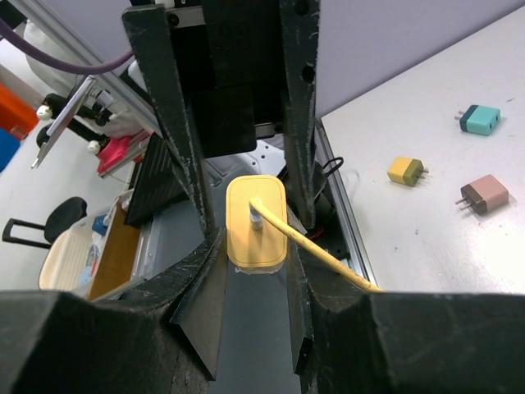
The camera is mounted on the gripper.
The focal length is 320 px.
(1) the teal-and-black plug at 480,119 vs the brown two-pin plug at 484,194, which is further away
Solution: Of the teal-and-black plug at 480,119 and the brown two-pin plug at 484,194, the more distant from the viewpoint is the teal-and-black plug.
